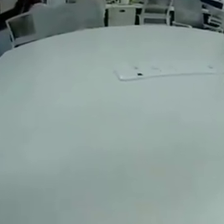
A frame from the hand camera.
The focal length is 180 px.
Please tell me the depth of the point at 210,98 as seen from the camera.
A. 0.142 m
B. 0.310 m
B.
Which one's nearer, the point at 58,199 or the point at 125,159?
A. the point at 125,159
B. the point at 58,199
B.
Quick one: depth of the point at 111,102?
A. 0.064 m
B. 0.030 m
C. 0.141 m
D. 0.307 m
D.
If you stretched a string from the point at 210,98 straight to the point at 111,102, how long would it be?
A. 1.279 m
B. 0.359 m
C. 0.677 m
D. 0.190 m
D.
